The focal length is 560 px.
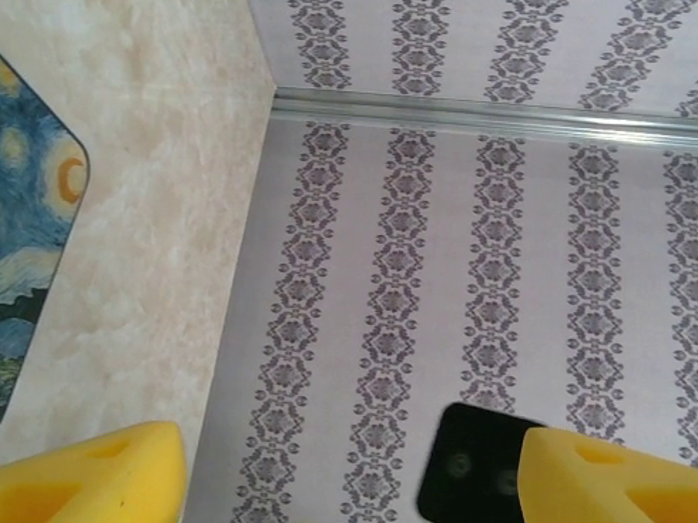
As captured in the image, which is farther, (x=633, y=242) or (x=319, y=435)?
(x=633, y=242)

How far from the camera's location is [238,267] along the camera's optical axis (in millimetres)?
797

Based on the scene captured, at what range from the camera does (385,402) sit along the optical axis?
73.4 centimetres

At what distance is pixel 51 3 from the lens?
320mm

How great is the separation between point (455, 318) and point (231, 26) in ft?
1.51

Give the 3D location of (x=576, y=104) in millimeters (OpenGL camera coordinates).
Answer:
(331, 228, -807)

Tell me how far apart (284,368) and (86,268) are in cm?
40.6

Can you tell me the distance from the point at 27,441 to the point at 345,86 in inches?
25.84

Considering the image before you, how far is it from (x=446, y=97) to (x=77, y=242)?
0.62 metres

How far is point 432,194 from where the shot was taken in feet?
2.71

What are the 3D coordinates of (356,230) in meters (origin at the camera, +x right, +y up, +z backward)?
(0.011, 0.046, -0.816)

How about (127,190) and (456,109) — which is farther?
(456,109)

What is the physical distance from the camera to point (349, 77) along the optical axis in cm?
82.8

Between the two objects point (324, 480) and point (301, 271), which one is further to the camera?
point (301, 271)

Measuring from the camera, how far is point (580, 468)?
75 millimetres

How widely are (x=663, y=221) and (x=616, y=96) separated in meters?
0.19

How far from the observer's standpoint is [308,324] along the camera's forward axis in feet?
2.55

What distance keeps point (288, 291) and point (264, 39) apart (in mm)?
352

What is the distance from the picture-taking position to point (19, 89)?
0.660 ft

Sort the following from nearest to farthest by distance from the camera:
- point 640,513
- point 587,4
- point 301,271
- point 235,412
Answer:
point 640,513 < point 587,4 < point 235,412 < point 301,271

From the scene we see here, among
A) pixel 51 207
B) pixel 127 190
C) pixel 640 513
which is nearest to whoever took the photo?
pixel 640 513

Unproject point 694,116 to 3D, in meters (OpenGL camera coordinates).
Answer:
(0.496, 0.208, -0.793)

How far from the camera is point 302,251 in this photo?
0.81m
